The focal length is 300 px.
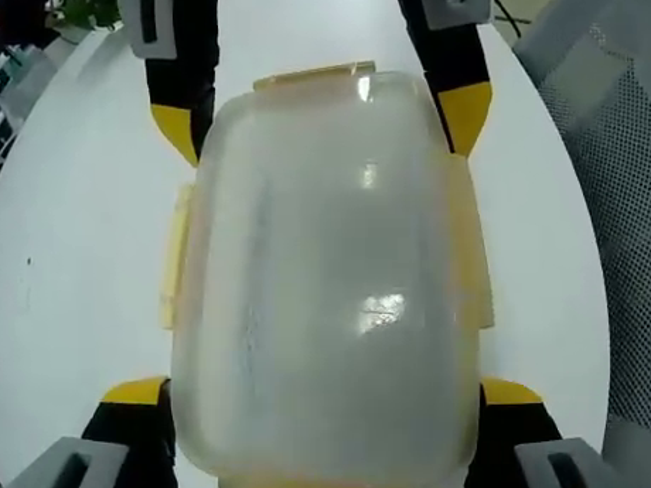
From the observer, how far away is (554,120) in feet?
0.679

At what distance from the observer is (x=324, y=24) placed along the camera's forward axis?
10.44 inches

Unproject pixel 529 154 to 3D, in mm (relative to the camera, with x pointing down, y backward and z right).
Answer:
(-62, -168, 142)

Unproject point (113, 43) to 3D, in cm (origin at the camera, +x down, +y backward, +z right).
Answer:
(-50.0, -48.1, -53.9)

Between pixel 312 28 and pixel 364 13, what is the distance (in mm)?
63

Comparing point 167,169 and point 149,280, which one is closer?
point 149,280

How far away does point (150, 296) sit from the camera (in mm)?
193

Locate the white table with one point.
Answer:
[74,266]

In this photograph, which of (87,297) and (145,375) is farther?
(87,297)

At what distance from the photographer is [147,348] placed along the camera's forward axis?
0.180 m

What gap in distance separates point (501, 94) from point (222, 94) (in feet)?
0.823

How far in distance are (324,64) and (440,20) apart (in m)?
0.198

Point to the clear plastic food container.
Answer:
[321, 309]

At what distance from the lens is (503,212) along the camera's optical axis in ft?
0.523

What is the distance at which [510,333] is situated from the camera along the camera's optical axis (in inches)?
5.37

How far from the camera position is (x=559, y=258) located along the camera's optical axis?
0.465ft

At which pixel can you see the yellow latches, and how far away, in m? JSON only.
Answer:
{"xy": [314, 79], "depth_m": 0.132}

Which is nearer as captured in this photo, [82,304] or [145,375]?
[145,375]

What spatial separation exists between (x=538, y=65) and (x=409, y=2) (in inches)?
9.60

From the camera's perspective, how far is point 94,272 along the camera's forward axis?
0.217m
